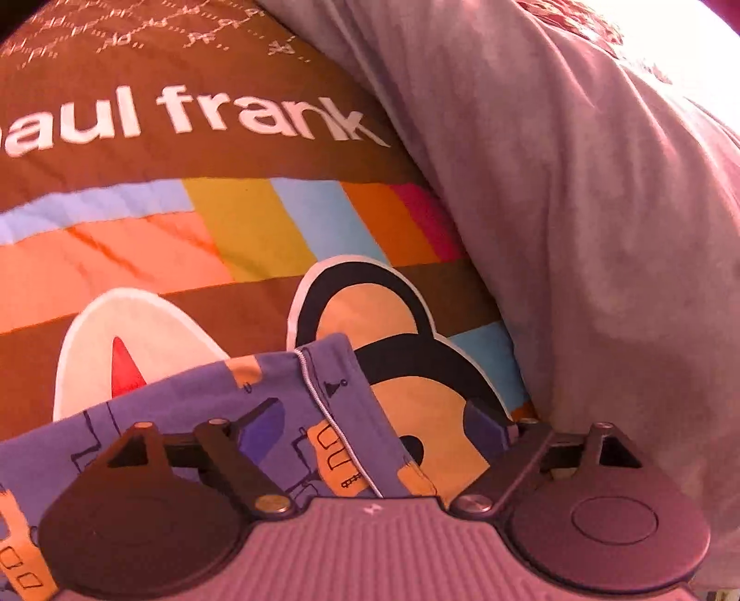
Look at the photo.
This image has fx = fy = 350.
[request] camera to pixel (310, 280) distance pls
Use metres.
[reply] 0.226 metres
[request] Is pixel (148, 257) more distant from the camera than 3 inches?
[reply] yes
